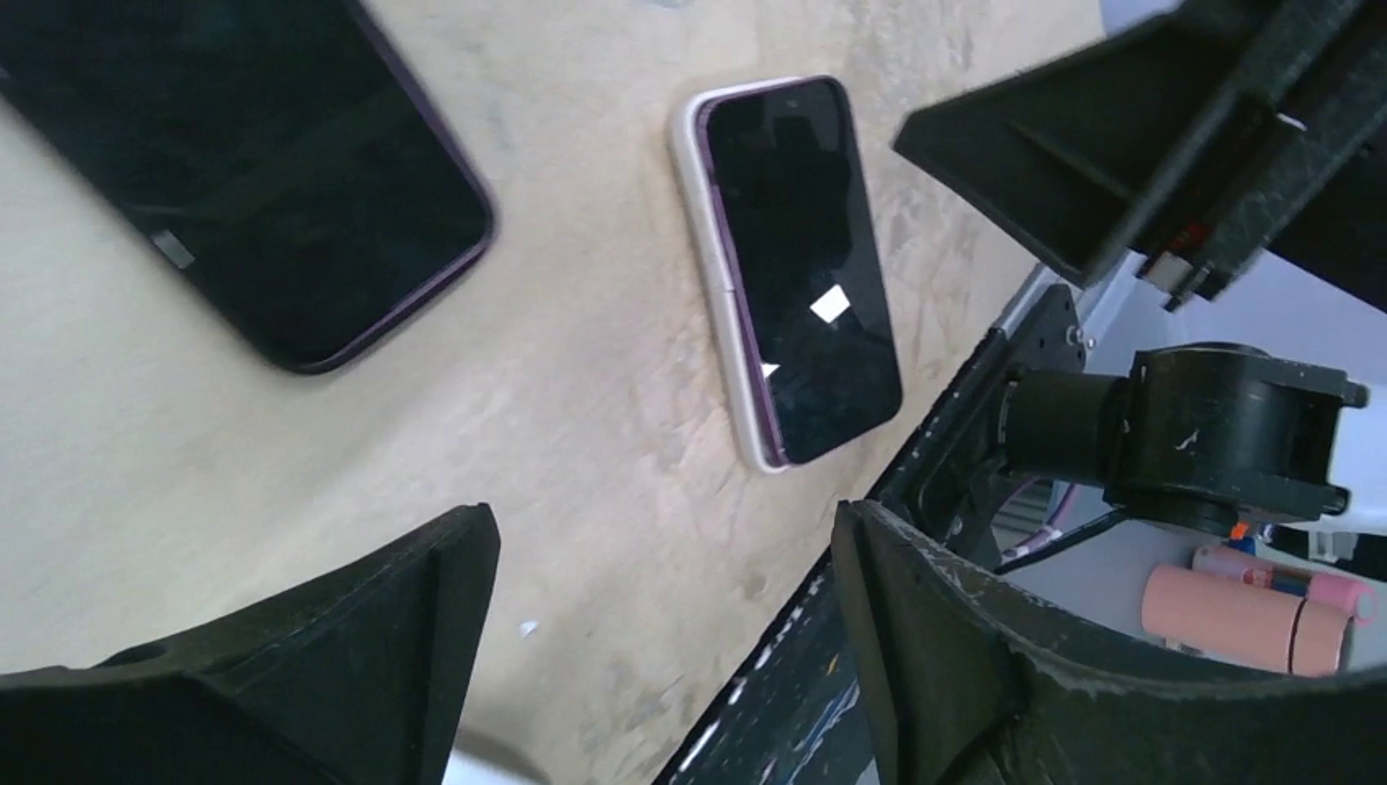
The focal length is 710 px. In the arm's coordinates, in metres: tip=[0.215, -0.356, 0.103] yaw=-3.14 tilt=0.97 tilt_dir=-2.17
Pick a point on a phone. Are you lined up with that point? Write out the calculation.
Phone: pixel (763, 139)
Going straight down, the gripper lands at: (483, 458)
Offset right in the image ≈ 0.104 m
Offset up in the image ≈ 0.113 m
Image right, in the arm's axes = (cos(yaw), sin(yaw)) = (cos(-3.14), sin(-3.14)) = (-1.000, -0.002)
Image up, in the arm's axes = (-sin(yaw), cos(yaw)) = (0.002, -1.000)
Move = offset right * image right + offset up * image up = 0.104 * (-1.000, -0.002) + 0.113 * (0.002, -1.000) = (-0.104, -0.113) m
Goal = tip + move = (0.215, -0.356) + (-0.104, -0.113) = (0.111, -0.469) m
Length of the move = sqrt((-0.104)^2 + (-0.113)^2) = 0.154 m
Lined up (within 0.02 m)? 0.154 >= 0.02, so no
